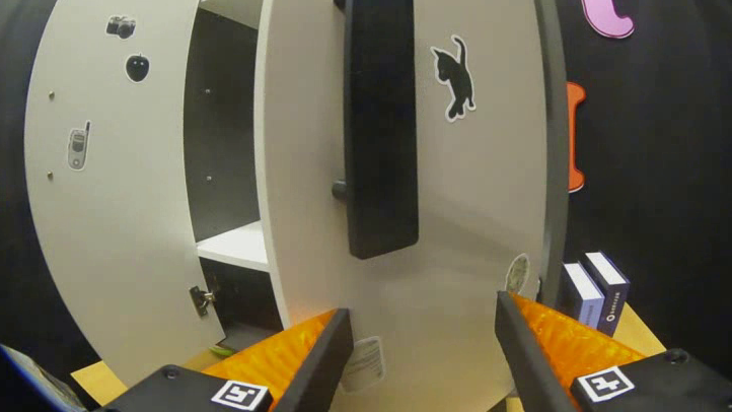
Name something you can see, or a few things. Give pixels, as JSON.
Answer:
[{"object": "cat", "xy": [455, 78]}, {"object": "long matt black handle", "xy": [379, 99]}]

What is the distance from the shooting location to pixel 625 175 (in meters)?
0.654

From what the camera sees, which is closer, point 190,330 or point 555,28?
point 555,28

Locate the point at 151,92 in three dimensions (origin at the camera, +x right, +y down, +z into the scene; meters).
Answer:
(-0.326, -0.171, 0.375)

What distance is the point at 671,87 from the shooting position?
0.544 metres

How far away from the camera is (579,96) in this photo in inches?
26.07

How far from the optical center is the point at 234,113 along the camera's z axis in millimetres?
583

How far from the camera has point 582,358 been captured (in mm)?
78

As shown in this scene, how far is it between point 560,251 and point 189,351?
585 millimetres

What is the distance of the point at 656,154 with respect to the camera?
607 millimetres

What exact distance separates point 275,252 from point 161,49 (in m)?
0.462

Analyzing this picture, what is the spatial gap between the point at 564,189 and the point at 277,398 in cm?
31.5

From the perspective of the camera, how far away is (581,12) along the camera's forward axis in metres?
0.604

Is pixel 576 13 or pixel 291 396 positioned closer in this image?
pixel 291 396

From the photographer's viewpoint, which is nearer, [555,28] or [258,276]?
[555,28]

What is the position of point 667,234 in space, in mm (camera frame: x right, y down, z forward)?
(848, 134, 626)

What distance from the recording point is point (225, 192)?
0.583 metres

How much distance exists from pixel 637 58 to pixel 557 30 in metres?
0.694
